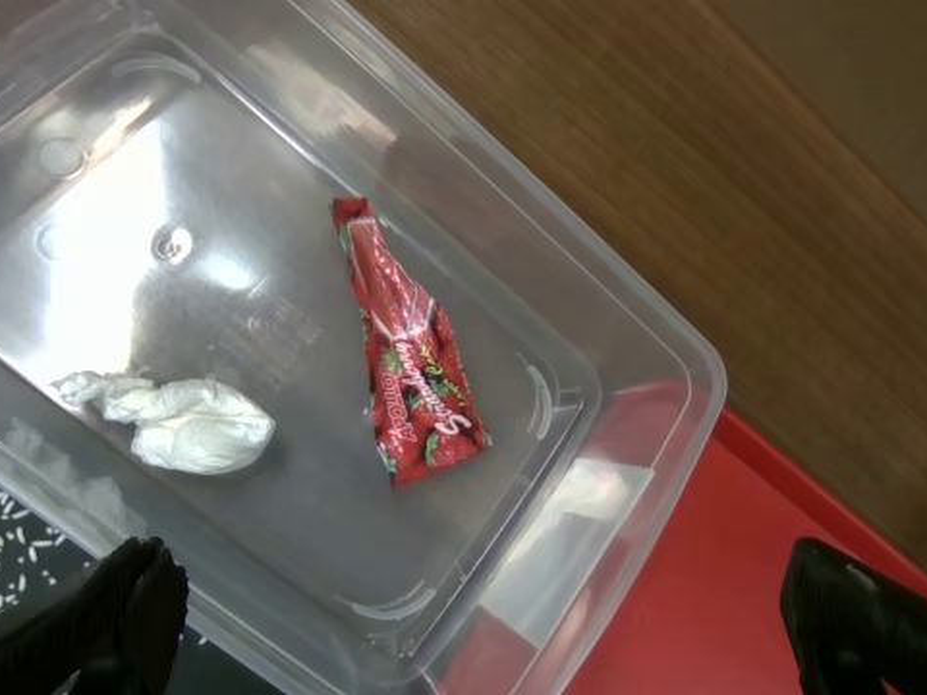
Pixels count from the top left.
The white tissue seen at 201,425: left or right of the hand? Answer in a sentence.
Aligning the TCP with the white tissue seen at 201,425 requires a shift to the left.
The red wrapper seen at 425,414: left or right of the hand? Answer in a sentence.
Aligning the TCP with the red wrapper seen at 425,414 requires a shift to the left.
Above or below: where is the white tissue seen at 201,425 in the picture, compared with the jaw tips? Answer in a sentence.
The white tissue seen at 201,425 appears above the jaw tips in the picture.
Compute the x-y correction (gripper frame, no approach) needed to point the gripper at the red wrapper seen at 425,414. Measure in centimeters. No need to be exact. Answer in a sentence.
The sideways and vertical offset from the gripper's axis to the red wrapper seen at 425,414 is 3 cm left and 9 cm down.
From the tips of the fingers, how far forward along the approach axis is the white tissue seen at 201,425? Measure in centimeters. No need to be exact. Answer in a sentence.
Only counting the approach direction, the white tissue seen at 201,425 is forward of the fingertip plane by 14 cm.
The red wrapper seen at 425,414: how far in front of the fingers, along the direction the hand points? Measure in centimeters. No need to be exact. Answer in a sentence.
To be level with the red wrapper seen at 425,414, the gripper must still advance 18 cm.
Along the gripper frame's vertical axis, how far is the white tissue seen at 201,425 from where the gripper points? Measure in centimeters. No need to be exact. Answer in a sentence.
For the arm to point straight at the white tissue seen at 201,425, its up/down shift in gripper coordinates is 6 cm down.
